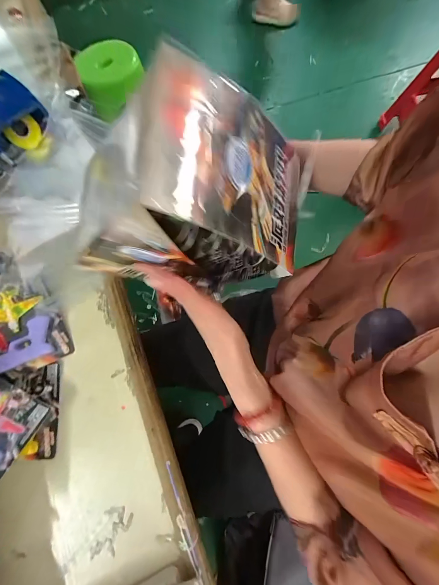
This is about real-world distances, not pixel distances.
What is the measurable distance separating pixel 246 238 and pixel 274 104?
143.8cm

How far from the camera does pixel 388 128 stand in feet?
4.051

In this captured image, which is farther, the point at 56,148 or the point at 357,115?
the point at 357,115

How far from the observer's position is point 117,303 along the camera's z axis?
407 mm

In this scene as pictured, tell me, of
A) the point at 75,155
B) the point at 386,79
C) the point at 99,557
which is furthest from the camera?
the point at 386,79

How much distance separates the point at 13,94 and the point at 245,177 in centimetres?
50.5

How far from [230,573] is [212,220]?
1165 mm

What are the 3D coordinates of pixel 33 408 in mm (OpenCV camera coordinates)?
(-263, 167, 336)

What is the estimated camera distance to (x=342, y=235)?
114.3 cm

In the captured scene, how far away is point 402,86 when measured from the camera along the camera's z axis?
4.377ft

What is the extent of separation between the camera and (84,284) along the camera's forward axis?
1.377 feet

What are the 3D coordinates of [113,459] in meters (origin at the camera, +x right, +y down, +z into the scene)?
(-0.159, 0.250, 0.351)

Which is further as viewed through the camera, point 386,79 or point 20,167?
point 386,79

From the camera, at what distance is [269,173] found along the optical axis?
27.6 centimetres

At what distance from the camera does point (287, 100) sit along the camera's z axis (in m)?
1.339

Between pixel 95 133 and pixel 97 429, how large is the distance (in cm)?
52.2

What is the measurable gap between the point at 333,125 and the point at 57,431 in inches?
71.64

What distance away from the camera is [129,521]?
330mm

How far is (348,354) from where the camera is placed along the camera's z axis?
215mm

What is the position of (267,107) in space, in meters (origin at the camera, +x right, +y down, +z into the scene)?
(0.235, -0.918, 1.346)

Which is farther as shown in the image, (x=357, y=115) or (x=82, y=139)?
(x=357, y=115)

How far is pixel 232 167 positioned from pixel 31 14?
0.788 meters

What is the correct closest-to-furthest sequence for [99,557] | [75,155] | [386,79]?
[99,557] < [75,155] < [386,79]
